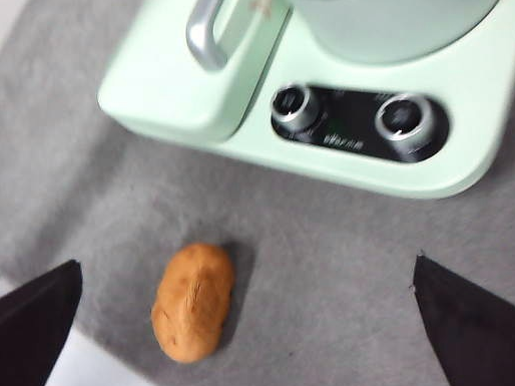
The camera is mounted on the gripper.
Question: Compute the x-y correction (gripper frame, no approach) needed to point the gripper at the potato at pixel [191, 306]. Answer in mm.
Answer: left 43, then down 153

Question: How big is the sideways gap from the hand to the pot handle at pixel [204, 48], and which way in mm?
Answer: left 34

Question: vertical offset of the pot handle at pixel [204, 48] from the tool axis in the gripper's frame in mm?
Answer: up 29

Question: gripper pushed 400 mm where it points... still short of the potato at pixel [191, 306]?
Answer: Nope.

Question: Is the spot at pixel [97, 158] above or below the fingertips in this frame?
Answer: Above.

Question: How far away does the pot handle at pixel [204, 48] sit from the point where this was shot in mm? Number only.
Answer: 352

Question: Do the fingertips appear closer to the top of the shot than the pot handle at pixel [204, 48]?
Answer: Nope.

